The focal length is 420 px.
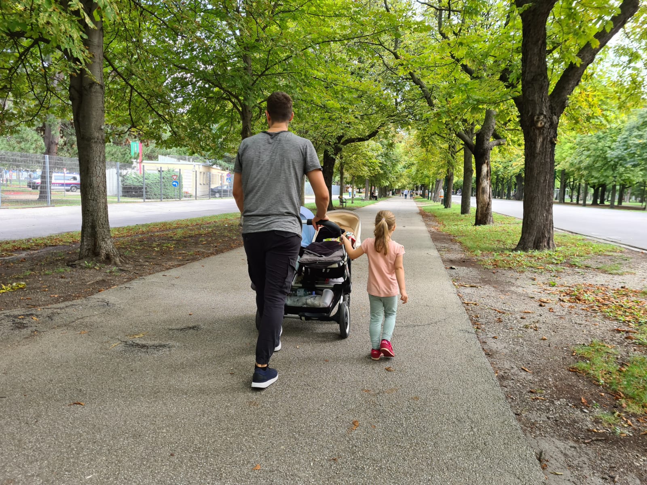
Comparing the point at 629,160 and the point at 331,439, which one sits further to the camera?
the point at 629,160

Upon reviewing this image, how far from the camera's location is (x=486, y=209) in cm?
1716

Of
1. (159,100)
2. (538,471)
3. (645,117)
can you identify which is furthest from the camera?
(645,117)

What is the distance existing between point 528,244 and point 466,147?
41.0 feet

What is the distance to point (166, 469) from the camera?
2.24 meters

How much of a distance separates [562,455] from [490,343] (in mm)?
1928

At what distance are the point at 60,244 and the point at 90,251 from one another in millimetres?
3972

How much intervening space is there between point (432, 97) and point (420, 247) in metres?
7.60

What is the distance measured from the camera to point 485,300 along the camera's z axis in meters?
6.12

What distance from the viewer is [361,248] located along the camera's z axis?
3.96 meters

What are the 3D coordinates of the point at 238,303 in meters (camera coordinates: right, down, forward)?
(-1.13, 0.81, 5.61)

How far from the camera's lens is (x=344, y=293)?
14.6 ft

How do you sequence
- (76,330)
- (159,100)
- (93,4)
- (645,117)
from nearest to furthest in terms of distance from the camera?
(76,330) < (93,4) < (159,100) < (645,117)

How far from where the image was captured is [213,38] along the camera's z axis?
10125mm

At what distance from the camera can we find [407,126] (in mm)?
17953

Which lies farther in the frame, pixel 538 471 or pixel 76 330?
pixel 76 330

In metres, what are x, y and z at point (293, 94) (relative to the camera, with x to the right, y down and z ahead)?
(-0.75, -3.68, 10.47)

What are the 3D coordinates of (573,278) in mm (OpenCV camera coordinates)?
(4394, 637, 7422)

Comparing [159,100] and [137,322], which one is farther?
[159,100]

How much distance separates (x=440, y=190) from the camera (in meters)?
50.2

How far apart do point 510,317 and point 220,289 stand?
4034mm

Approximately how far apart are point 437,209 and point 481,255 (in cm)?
2256

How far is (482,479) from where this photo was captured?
2221 mm
